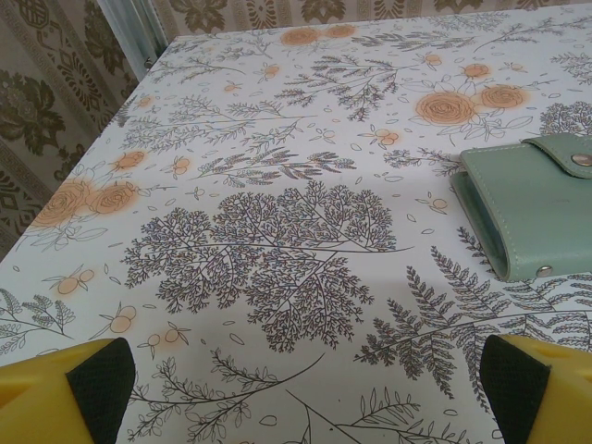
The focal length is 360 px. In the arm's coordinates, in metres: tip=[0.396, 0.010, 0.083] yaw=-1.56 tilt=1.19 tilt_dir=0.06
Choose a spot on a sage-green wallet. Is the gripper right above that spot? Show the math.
Sage-green wallet: at (524, 193)
Where the gripper would land: (326, 419)
Error right in the image ≈ 0.104 m
Error up in the image ≈ 0.089 m
Image right, in the arm's axes = (cos(yaw), sin(yaw)) = (cos(-1.56), sin(-1.56)) = (0.011, -1.000)
Image up, in the arm's axes = (-sin(yaw), cos(yaw)) = (1.000, 0.011)
Move = error right * image right + error up * image up = 0.104 * (0.011, -1.000) + 0.089 * (1.000, 0.011) = (0.090, -0.103) m
New position = tip + move = (0.396, 0.010) + (0.090, -0.103) = (0.486, -0.093) m
Length of the move = sqrt(0.090^2 + (-0.103)^2) = 0.137 m
Lined up (within 0.02 m)? 0.137 >= 0.02, so no
